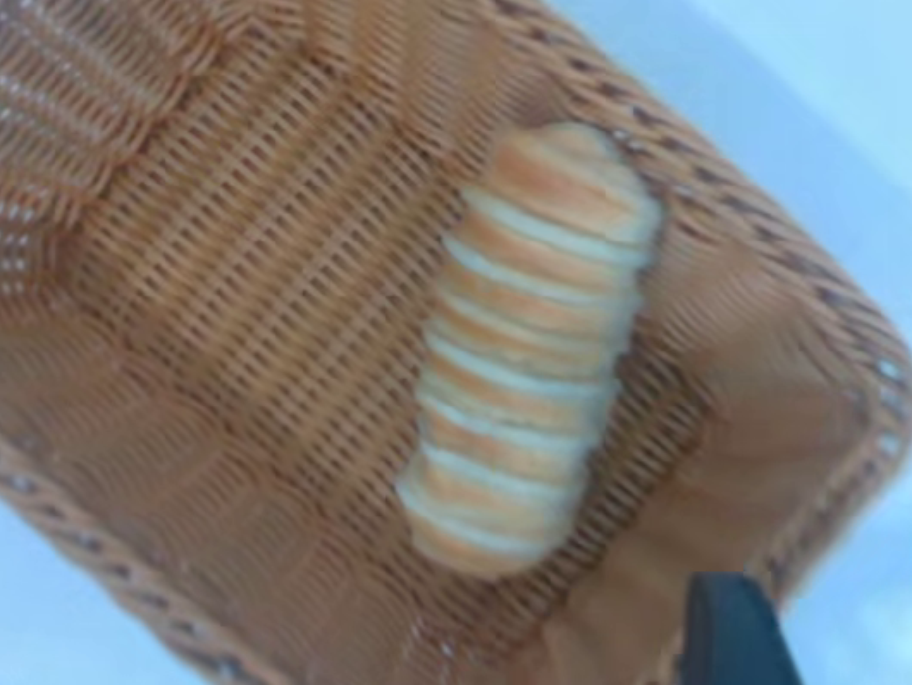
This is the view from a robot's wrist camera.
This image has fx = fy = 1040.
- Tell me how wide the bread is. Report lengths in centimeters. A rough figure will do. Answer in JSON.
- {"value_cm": 6}
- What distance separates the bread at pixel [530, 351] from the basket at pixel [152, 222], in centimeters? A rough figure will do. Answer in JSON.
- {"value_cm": 16}
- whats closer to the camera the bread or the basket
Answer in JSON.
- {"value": "bread"}
